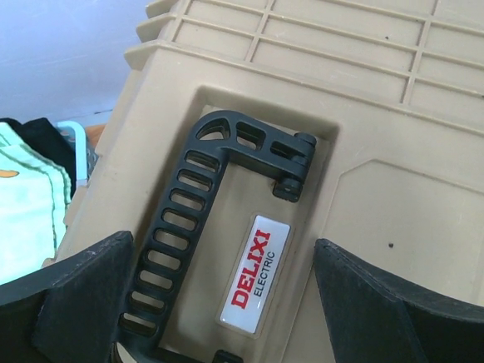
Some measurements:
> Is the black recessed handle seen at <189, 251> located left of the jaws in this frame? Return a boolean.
true
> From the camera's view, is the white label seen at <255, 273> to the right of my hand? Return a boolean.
true
